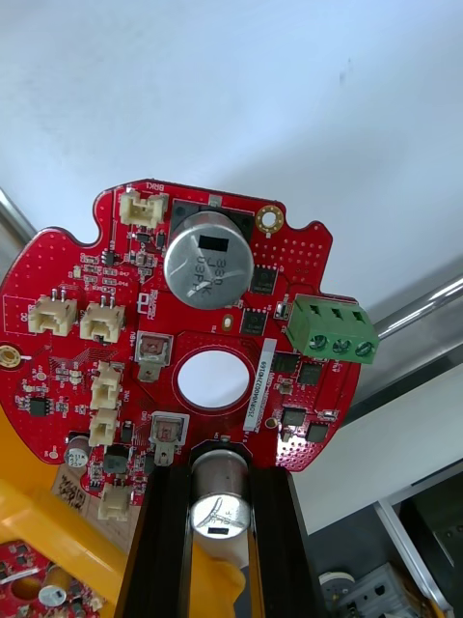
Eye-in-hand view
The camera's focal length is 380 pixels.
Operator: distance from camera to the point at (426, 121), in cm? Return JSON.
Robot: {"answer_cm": 16.1}
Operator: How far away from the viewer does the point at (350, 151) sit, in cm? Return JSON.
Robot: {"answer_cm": 16.3}
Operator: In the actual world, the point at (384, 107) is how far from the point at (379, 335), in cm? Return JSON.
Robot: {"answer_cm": 10.7}
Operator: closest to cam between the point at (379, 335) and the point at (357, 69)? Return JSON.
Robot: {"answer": "point at (357, 69)"}
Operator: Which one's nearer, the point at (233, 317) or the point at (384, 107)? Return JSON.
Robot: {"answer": "point at (233, 317)"}
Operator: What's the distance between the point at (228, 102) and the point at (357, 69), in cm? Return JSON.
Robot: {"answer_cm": 5.4}
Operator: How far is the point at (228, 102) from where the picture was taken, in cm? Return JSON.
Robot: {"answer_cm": 15.1}
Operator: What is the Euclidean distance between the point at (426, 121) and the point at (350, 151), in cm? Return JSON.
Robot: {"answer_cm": 3.5}
